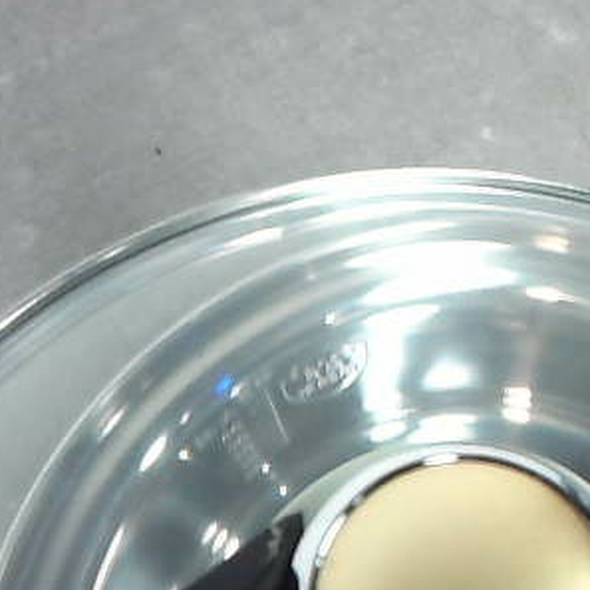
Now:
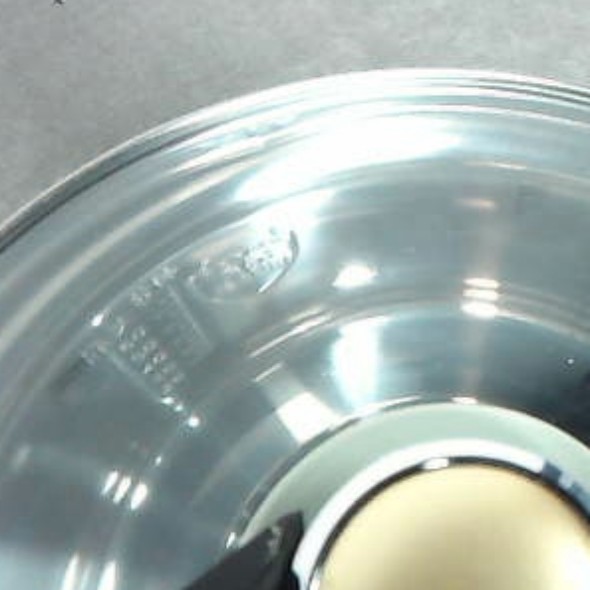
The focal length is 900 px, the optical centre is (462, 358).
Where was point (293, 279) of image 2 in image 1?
[361, 385]
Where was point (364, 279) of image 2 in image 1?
[422, 380]
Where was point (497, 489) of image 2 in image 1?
moved
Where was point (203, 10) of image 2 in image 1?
[279, 161]
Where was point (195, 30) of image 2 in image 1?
[272, 177]
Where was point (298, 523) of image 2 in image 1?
on the gripper
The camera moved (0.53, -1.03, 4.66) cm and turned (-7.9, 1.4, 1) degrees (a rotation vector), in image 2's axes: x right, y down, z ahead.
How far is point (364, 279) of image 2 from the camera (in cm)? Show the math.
Match in image 1: (422, 380)
Lens distortion: small
Corrected for the turn = (422, 380) rotated by (7.9, -1.4, -1) degrees = (399, 256)
Shift in x = 399 - 364 = 35 px
Pixels from centre = 399 - 462 = -63 px
Depth = (focal length * move right - pixels from centre * move ahead) / shift = (900 * 0.53 - (-63) * 4.66) / 35 = (477 - (-293.58)) / 35 = 770.58 / 35 = 22.0 cm
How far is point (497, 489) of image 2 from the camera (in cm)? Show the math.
Match in image 1: it moved, so can't triangulate
Depth ≈ 11.9 cm
